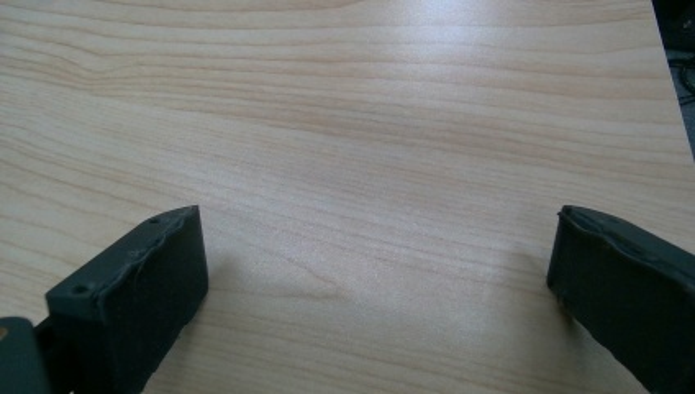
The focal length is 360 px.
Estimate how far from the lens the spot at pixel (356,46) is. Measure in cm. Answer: 13.9
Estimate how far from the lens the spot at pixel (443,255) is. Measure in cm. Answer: 10.1
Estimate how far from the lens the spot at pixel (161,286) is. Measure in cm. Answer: 6.5
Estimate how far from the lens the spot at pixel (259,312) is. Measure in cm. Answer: 9.4
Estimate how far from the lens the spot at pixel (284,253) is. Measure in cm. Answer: 10.1
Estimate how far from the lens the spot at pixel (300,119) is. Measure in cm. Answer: 12.3
